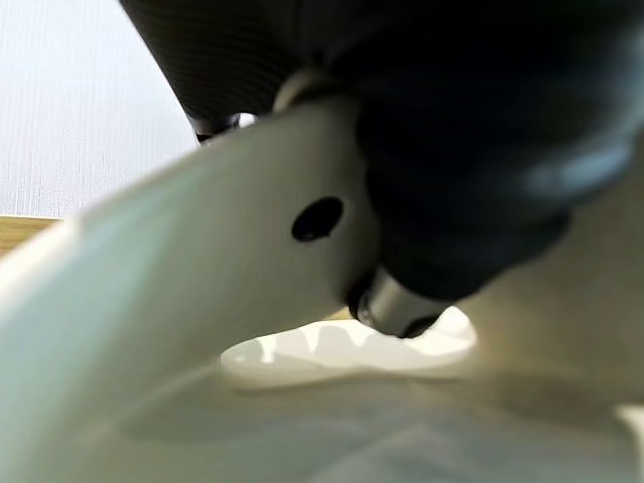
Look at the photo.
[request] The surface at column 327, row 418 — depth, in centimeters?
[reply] About 11.4 cm
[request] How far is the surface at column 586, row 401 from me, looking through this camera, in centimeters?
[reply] About 11.0 cm
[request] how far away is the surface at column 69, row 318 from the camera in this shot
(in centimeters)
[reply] About 6.0 cm
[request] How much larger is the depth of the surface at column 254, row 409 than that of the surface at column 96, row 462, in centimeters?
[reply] About 2.7 cm
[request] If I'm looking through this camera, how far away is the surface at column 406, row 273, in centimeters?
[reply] About 7.9 cm
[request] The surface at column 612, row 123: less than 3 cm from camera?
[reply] No
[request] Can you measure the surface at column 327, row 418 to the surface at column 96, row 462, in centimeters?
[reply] About 7.0 cm
